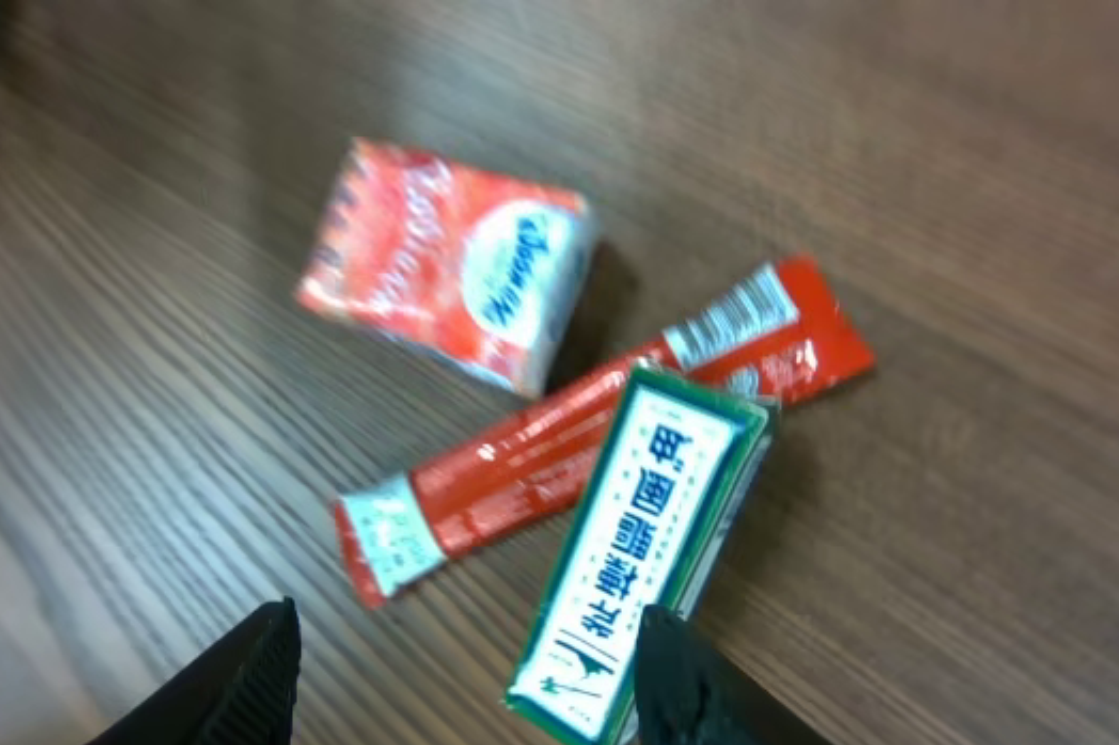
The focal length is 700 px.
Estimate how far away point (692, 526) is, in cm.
15.4
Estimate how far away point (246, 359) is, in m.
0.24
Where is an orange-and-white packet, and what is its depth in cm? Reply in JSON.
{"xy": [774, 344], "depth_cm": 17.7}
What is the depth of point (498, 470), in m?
0.20
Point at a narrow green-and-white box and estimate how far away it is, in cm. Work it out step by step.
Location: (688, 440)
Opposite edges: (567, 539), (700, 592)
Size in the image = sqrt((700 - 567)^2 + (592 - 539)^2) = 143 px
Physical size ≈ 3.2 cm
Distance = focal length * physical size / size in the image = 700 * 3.2 / 143 = 15.7 cm
